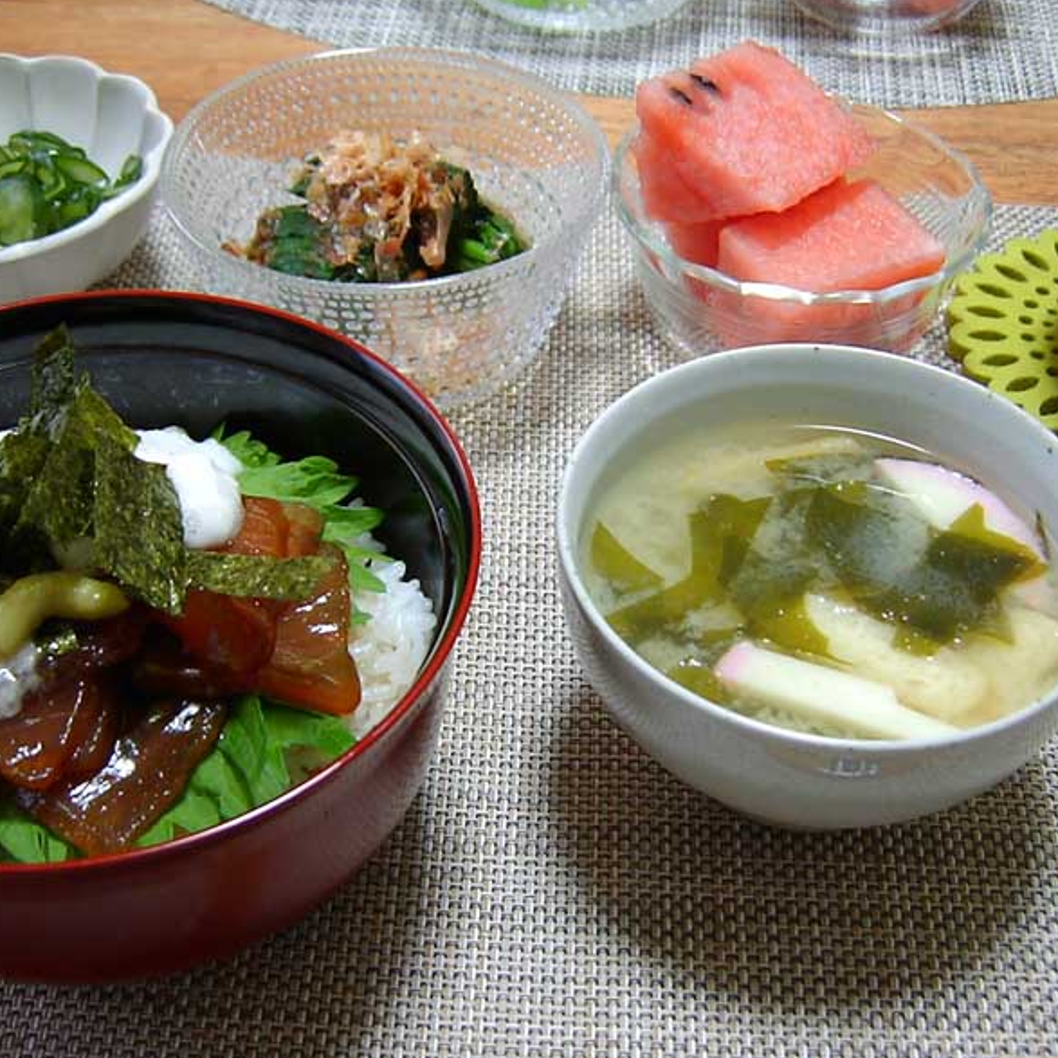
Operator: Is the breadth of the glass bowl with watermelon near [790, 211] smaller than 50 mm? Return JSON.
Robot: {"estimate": false}
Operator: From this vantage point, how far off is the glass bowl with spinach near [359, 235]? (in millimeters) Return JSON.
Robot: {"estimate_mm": 482}
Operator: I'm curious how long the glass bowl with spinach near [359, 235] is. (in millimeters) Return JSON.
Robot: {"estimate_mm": 114}
